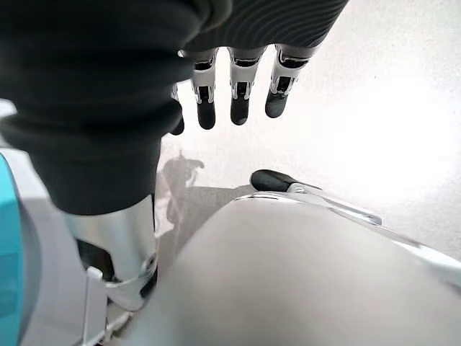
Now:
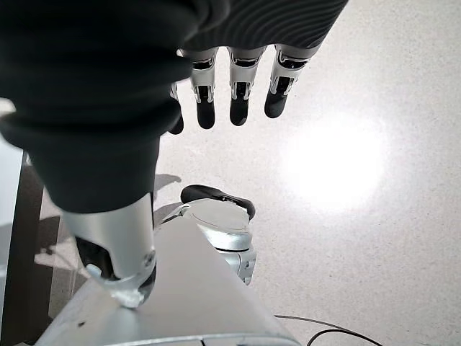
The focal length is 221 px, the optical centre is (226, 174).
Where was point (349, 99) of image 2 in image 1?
[442, 76]
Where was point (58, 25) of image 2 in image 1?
on the gripper
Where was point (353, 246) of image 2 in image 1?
[432, 236]
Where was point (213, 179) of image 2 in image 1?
[280, 164]
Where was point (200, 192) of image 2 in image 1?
[271, 176]
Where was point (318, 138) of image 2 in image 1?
[400, 120]
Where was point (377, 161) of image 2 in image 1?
out of view
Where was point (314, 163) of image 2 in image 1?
[393, 149]
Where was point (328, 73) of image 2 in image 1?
[417, 46]
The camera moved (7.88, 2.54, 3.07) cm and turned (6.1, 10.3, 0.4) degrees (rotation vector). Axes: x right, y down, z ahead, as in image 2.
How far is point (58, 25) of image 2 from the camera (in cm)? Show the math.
In image 1: it moves with the camera, so can't triangulate
Estimated depth ≈ 3.7 cm
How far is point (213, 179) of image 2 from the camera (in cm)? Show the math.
In image 1: (280, 164)
Lens distortion: small
Without the rotation = (280, 164) rotated by (-6.1, -10.3, -0.4) degrees = (239, 187)
Disparity in x = 239 − 213 = 26 px
Pixels from centre = 239 − 226 = 13 px
Depth = (focal length × move right − pixels from centre × move ahead) / disparity = (221 × 7.88 − 13 × 3.07) / 26 = (1741.48 − 39.91) / 26 = 1701.57 / 26 = 65.4 cm
